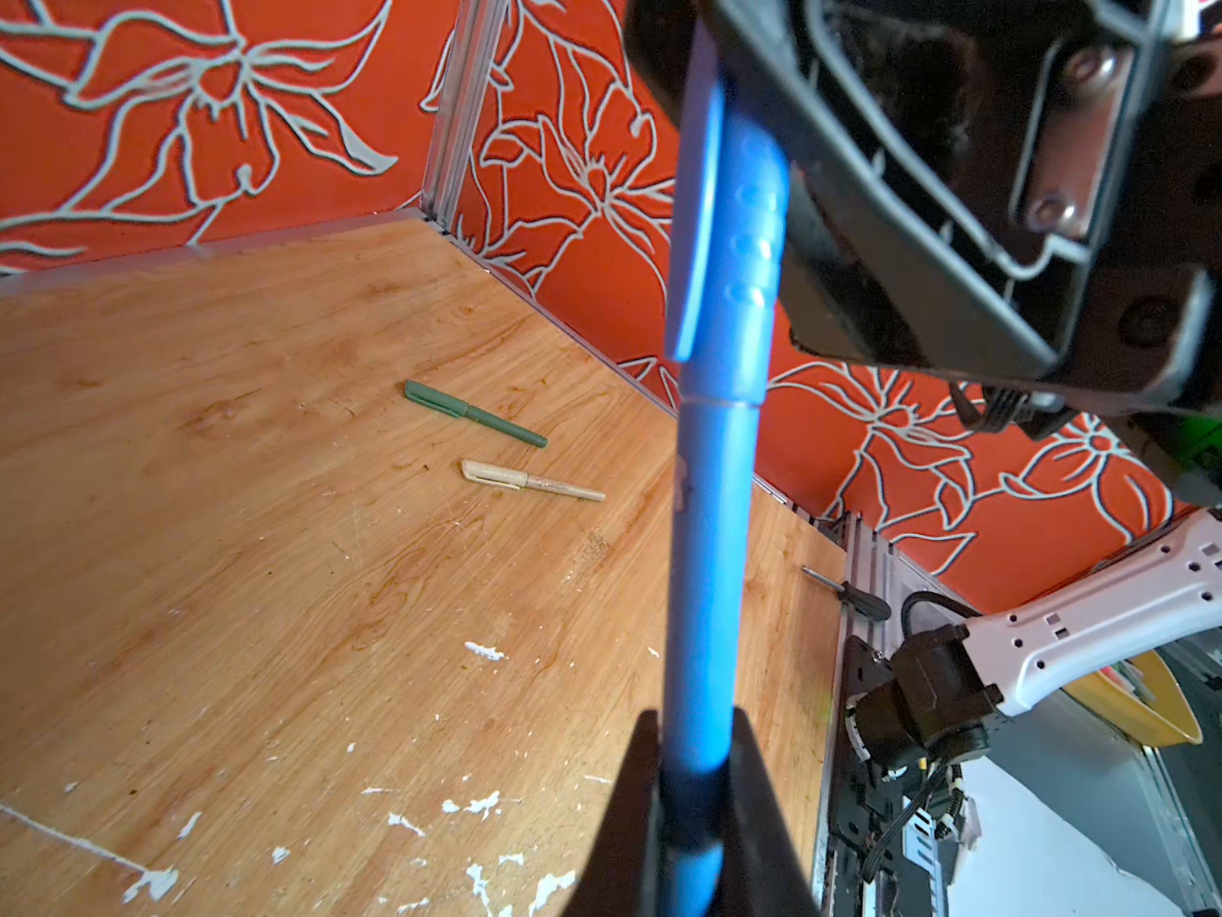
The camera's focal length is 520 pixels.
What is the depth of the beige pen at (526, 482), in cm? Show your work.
Real span ≈ 13.5 cm
Edge pixels: (462, 468), (603, 499)
Span in pixels = √((603 - 462)² + (499 - 468)²) = 144 px
Depth = focal length · real span / span in pixels = 520 · 13.5 / 144 = 48.8 cm
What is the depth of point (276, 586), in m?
0.334
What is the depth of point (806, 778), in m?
0.441
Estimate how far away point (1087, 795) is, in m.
0.621
